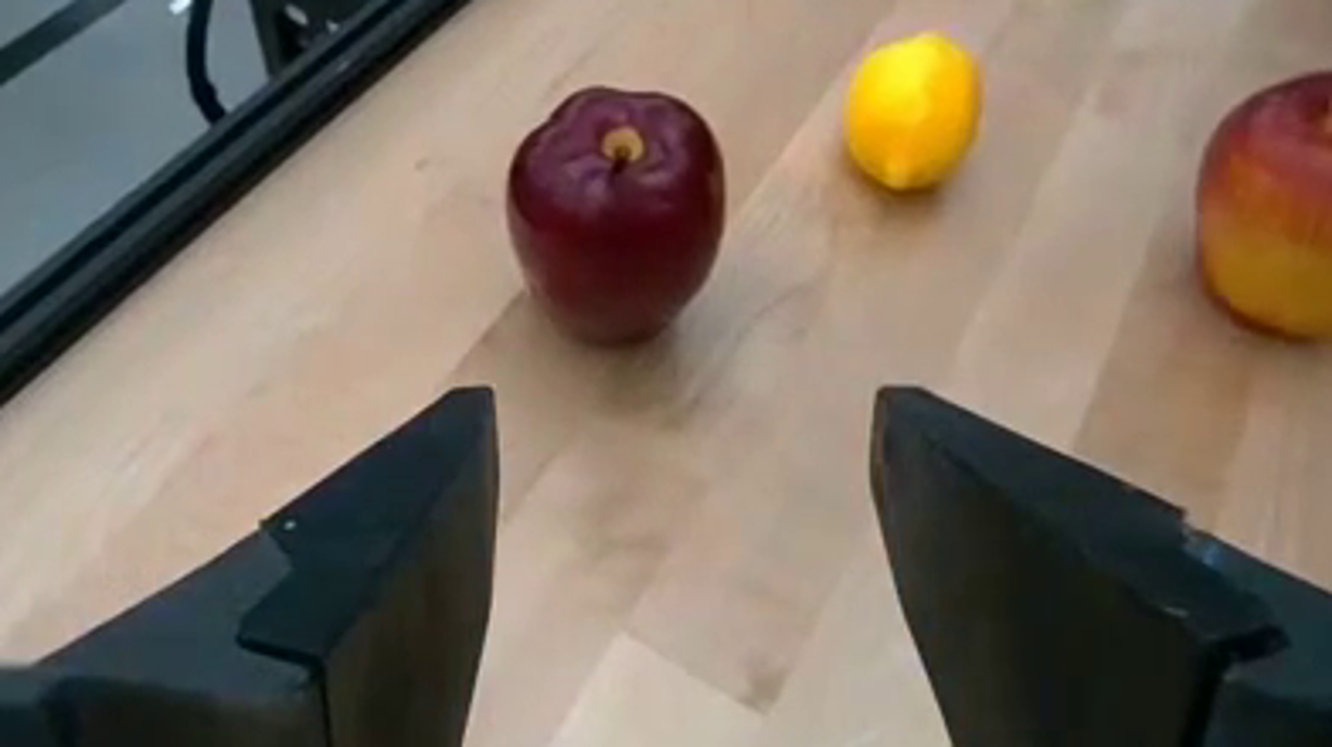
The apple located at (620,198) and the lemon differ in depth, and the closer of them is the apple.
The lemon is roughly 47 mm across.
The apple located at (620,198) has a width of 66 mm.
